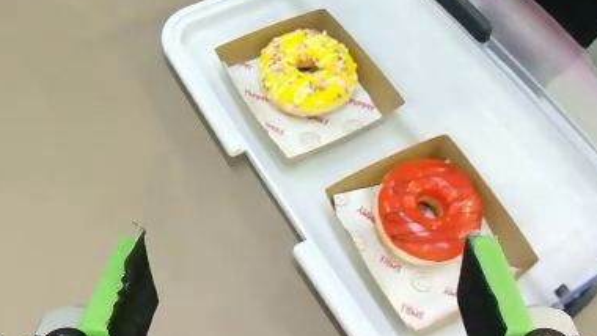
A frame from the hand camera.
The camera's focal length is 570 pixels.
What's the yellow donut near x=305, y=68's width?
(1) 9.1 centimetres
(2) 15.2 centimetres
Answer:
(1) 9.1 centimetres
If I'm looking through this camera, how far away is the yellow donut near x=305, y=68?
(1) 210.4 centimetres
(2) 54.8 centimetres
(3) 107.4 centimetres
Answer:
(2) 54.8 centimetres
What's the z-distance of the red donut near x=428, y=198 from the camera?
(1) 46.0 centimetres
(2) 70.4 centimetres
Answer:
(1) 46.0 centimetres
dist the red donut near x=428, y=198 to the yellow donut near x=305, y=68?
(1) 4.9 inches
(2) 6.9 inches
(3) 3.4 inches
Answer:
(2) 6.9 inches
